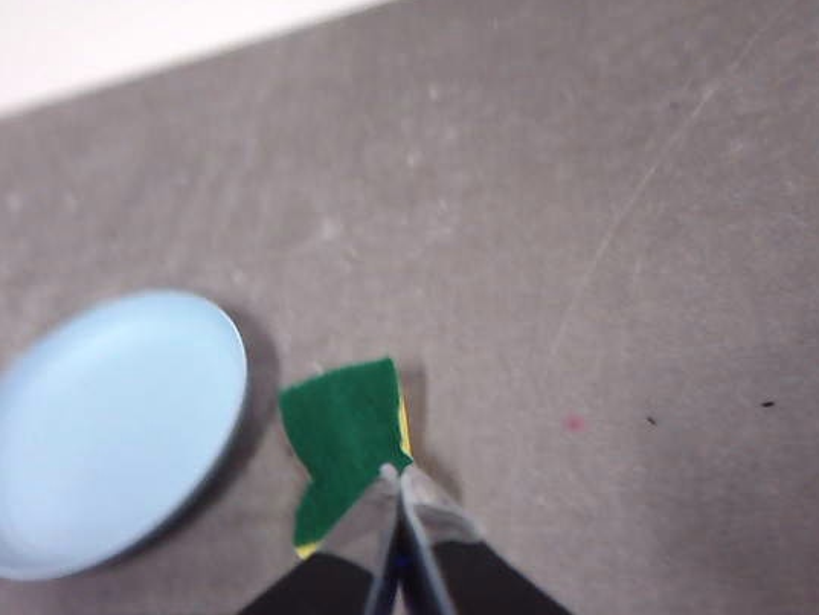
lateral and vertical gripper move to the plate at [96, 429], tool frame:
19.4 cm left and 13.1 cm down
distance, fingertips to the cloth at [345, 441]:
21.4 cm
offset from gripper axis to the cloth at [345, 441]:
2.7 cm left and 9.2 cm down
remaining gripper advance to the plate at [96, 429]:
28.1 cm
